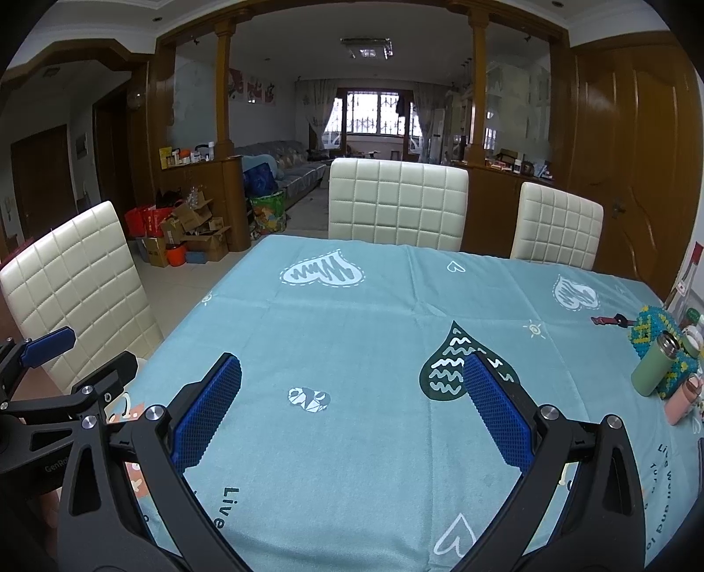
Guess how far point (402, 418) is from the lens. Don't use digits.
twenty-seven centimetres
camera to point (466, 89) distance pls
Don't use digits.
three hundred thirty-six centimetres
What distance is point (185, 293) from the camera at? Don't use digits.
one hundred seventy-four centimetres
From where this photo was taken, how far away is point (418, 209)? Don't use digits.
seventy-two centimetres
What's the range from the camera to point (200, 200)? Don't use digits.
two hundred two centimetres
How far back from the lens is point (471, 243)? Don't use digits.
one hundred ninety centimetres
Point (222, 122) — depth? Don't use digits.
one hundred seventy-nine centimetres
